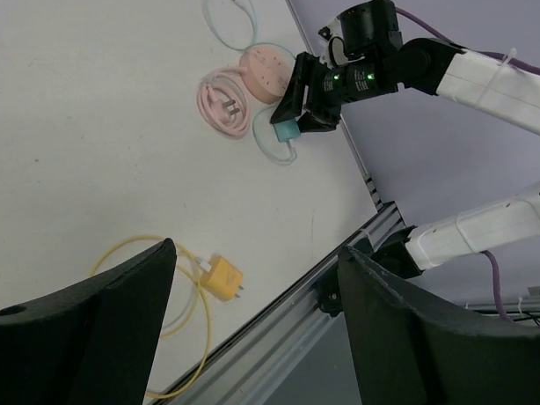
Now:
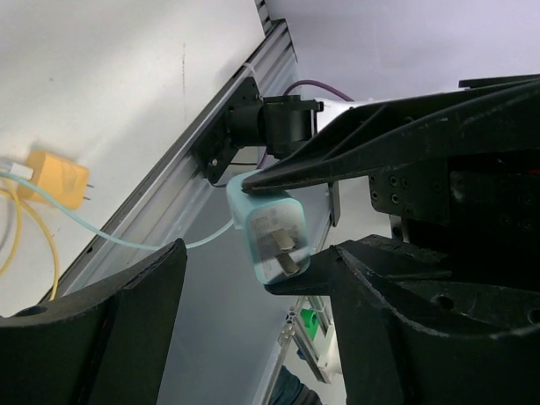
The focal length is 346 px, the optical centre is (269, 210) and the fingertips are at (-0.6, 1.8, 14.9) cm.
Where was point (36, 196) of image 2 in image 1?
[209, 284]
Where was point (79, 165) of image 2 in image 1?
[238, 270]
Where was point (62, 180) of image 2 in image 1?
[227, 276]
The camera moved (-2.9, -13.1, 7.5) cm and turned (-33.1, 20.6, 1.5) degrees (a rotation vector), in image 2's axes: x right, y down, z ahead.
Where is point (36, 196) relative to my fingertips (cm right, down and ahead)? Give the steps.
Same point in image 1: (209, 284)
Lens distortion: small
With the camera's turn undone = (209, 284) rotated by (33.1, -20.6, -1.5) degrees = (54, 74)
Disparity in y = 74 - 196 = -122 px
Pixels from centre = 74 - 210 = -136 px
Depth = (focal length × move down - pixels from centre × move ahead) / disparity = (346 × (-13.1) - (-136) × 7.5) / (-122) = (-4532.6 - (-1020)) / (-122) = -3512.6 / (-122) = 28.8 cm
Right of the camera ≈ -19.7 cm
Down from the camera ≈ -1.1 cm
Offset = (right, down, depth) - fingertips = (-19.7, -1.1, 28.8) - (-0.6, 1.8, 14.9) = (-19.1, -2.9, 13.9) cm
Between the fingers? no
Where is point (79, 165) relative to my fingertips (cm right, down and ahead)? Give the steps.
Same point in image 1: (238, 270)
Lens distortion: small
With the camera's turn undone = (238, 270) rotated by (33.1, -20.6, -1.5) degrees = (89, 57)
Disparity in y = 57 - 165 = -108 px
Pixels from centre = 57 - 210 = -153 px
Depth = (focal length × move down - pixels from centre × move ahead) / disparity = (346 × (-13.1) - (-153) × 7.5) / (-108) = (-4532.6 - (-1147.5)) / (-108) = -3385.1 / (-108) = 31.3 cm
Right of the camera ≈ -17.4 cm
Down from the camera ≈ -4.0 cm
Offset = (right, down, depth) - fingertips = (-17.4, -4.0, 31.3) - (-0.6, 1.8, 14.9) = (-16.8, -5.8, 16.4) cm
Between the fingers? no
